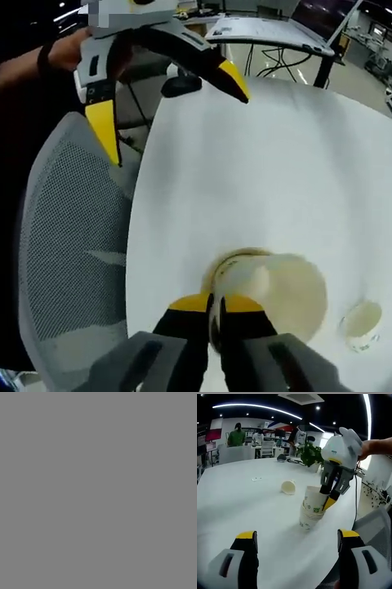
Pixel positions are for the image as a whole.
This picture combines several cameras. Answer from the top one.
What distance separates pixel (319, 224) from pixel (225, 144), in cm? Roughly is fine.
20
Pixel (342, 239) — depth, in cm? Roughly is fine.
19
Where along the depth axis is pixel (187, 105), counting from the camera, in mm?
340
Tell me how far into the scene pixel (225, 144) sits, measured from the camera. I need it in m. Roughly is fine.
0.28
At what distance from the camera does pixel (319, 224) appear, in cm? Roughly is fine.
21
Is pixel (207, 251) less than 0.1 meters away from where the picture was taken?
no
